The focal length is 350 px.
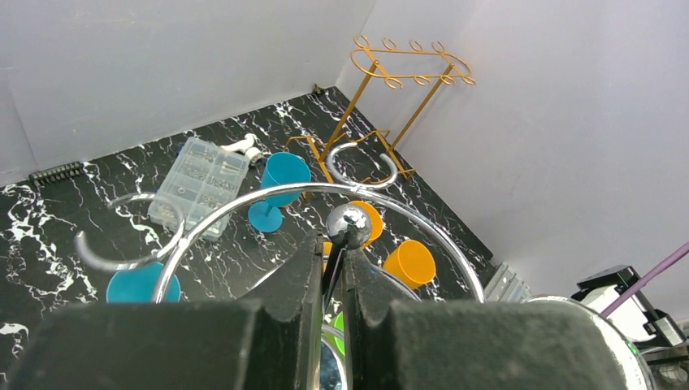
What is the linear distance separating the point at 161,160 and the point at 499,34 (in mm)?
774

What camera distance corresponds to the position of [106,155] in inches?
27.01

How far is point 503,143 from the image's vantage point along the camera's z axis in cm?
84.9

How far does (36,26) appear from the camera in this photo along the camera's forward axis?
44.3 cm

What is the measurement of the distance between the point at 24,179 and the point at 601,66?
107.1 centimetres

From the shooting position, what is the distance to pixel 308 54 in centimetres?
90.8

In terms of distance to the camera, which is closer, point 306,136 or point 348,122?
point 306,136

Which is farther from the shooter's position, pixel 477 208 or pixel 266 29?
pixel 477 208

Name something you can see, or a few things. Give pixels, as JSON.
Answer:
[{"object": "chrome rack", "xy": [349, 219]}]

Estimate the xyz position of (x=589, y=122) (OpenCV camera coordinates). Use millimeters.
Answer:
(516, -156, 713)

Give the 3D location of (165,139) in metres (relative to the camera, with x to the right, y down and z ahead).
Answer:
(-0.375, -0.128, 0.759)

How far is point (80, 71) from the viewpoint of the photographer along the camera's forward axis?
52.5 centimetres

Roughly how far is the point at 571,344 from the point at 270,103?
98.8cm

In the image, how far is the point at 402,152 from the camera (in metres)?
1.06

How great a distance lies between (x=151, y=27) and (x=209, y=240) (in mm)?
379

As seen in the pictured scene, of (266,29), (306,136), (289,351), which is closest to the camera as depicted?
(289,351)

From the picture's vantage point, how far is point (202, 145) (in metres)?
0.74

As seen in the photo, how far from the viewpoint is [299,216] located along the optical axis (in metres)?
0.80
